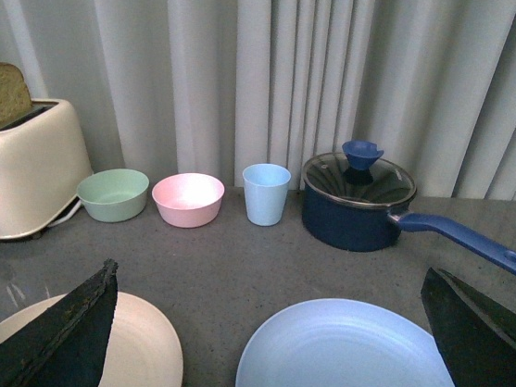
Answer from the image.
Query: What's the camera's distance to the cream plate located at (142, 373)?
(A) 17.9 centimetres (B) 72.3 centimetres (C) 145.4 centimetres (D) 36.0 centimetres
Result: D
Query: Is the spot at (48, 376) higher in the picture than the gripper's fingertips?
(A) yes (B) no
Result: B
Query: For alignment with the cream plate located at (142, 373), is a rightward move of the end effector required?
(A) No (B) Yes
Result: A
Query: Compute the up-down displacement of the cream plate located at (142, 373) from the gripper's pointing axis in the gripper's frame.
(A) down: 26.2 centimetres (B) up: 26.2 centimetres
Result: A
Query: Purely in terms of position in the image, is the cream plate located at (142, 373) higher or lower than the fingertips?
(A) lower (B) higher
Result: A
